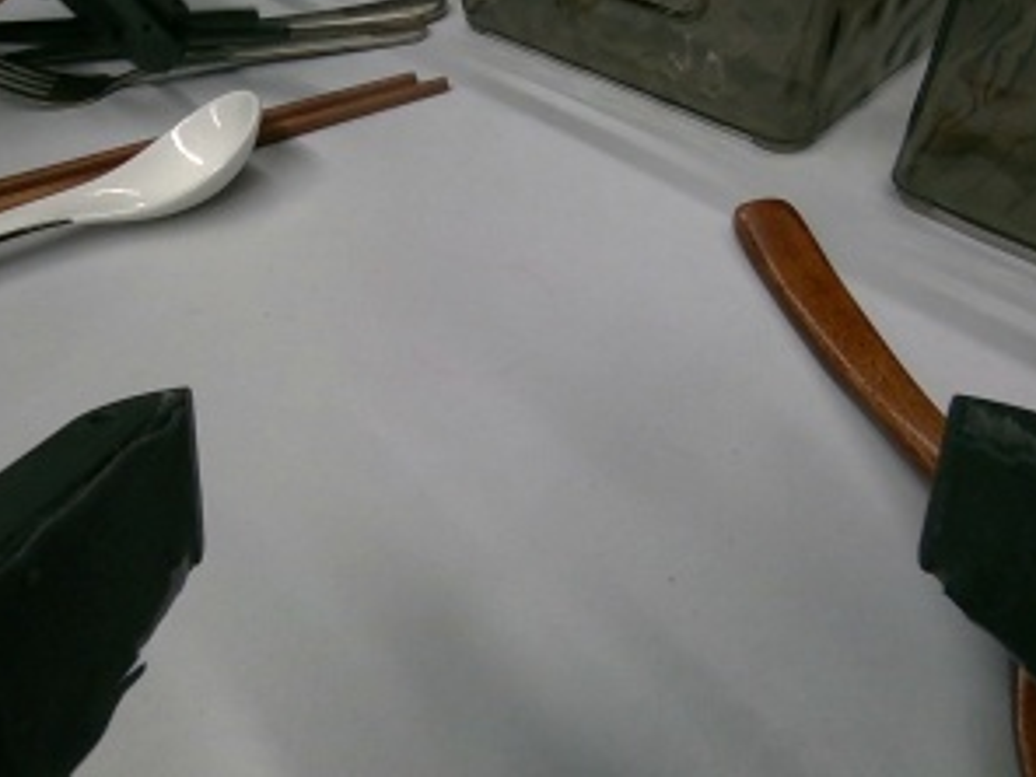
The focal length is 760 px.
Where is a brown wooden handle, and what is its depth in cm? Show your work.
Position in the image: (799, 278)
Edge pixels: (821, 351), (867, 319)
Span in pixels = sqrt((867 - 821)**2 + (351 - 319)**2) = 56 px
Actual span ~ 1.3 cm
Distance from the camera = focal length * actual span / span in pixels = 760 * 1.3 / 56 = 17.6 cm
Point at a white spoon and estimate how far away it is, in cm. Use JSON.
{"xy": [166, 180], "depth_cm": 23.9}
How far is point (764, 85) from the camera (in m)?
0.21
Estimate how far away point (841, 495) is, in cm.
14.9
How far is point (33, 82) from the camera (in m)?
0.31
